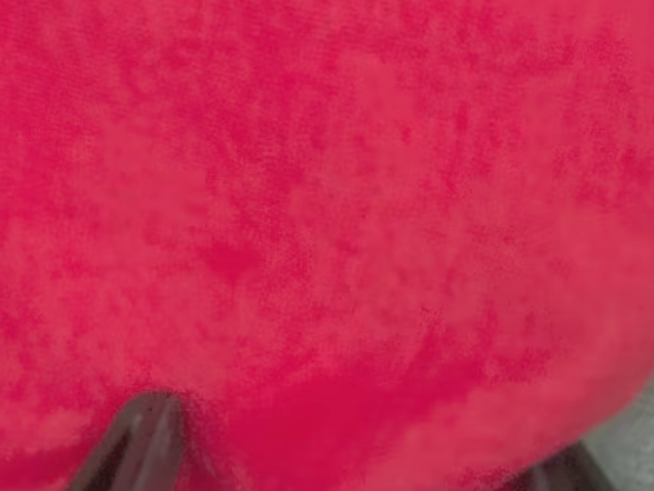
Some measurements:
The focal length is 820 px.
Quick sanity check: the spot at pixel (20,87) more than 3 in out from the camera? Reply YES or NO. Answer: YES
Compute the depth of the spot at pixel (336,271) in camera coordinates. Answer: 3.9 in
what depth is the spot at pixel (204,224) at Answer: 4.1 in
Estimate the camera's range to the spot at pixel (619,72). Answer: 3.5 in
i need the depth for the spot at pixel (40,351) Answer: 4.3 in
